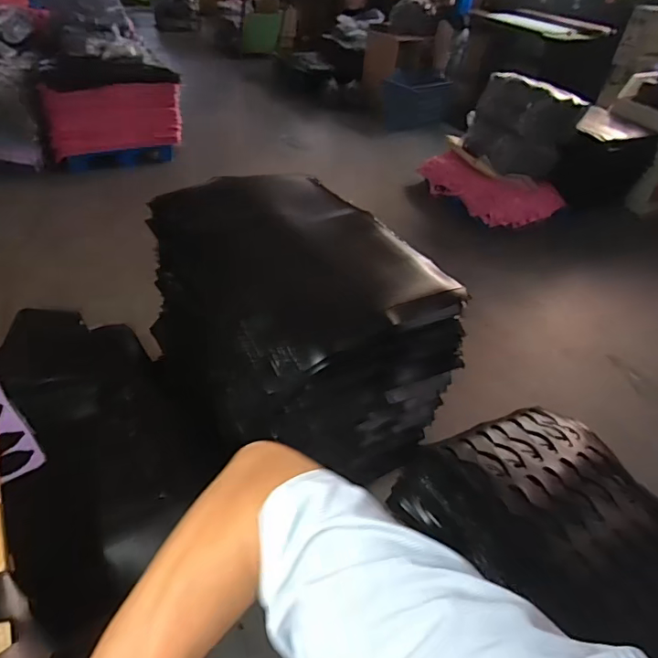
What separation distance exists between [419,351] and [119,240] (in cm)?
161.9

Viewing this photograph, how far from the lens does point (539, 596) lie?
129.8cm

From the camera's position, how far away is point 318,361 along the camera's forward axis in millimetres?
1181

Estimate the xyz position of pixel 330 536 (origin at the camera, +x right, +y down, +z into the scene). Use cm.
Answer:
(0.0, 11.9, 29.5)

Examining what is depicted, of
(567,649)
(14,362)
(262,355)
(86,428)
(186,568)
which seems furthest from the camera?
(14,362)

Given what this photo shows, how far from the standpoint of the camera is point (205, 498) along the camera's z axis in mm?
346

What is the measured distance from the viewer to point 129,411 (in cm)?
149.0

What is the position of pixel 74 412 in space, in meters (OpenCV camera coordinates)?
(-0.733, 0.240, 1.428)

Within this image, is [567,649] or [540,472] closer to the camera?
[567,649]

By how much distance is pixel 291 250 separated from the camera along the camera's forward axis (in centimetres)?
149.8

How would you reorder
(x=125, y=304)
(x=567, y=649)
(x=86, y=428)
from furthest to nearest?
(x=125, y=304) → (x=86, y=428) → (x=567, y=649)

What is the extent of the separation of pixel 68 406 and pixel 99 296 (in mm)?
889

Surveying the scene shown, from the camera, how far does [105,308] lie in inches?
86.29

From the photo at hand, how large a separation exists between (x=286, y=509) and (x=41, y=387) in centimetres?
144.7

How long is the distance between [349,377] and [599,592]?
31.00 inches

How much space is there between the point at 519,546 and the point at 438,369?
1.658 feet

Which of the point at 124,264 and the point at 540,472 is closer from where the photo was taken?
the point at 540,472

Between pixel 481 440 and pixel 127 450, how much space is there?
1100mm

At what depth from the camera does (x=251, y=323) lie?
4.121 ft

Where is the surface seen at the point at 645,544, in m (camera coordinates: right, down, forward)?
(0.838, 0.571, 1.411)

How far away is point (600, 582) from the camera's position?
1289 mm

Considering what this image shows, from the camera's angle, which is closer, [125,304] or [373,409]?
[373,409]

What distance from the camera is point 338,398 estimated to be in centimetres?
130.1
